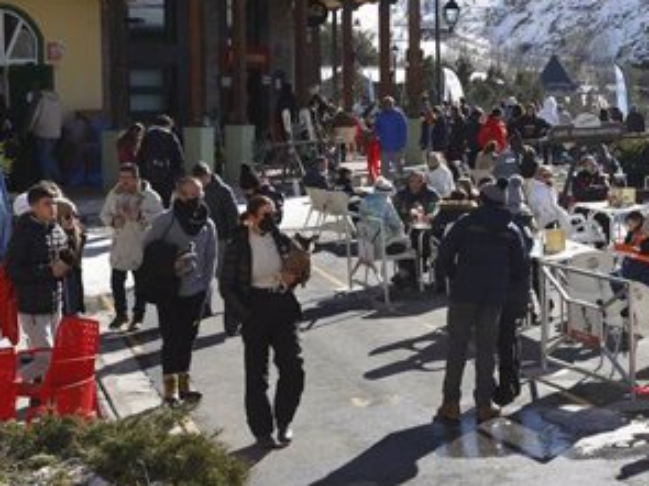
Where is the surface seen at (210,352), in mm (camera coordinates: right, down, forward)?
(-932, 900, 13649)

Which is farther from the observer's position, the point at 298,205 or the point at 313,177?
the point at 298,205

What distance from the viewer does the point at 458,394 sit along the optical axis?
1095 centimetres

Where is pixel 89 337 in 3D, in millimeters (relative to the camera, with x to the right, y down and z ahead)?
(-1386, 555, 9896)

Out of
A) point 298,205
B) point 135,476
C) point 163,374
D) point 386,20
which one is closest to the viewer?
point 135,476

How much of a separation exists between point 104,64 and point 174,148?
935 centimetres

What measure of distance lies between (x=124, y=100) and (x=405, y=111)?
811cm

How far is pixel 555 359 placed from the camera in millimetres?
12803

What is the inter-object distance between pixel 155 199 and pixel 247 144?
37.1 feet

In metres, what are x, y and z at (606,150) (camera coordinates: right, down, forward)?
(4.64, -1.51, 26.55)

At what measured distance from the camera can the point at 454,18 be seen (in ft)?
120

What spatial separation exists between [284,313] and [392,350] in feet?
10.1

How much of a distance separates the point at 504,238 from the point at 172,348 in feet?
7.99

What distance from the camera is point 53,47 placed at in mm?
25142

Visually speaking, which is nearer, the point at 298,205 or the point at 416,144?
the point at 298,205

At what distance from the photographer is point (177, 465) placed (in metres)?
8.50

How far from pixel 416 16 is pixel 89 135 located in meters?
7.43

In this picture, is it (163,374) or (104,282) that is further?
(104,282)

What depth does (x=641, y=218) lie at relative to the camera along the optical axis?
1375cm

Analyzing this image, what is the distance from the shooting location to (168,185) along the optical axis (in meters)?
16.6

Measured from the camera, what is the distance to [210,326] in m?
14.8

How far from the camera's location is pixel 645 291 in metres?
11.6

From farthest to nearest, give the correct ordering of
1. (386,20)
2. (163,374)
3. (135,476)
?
(386,20)
(163,374)
(135,476)
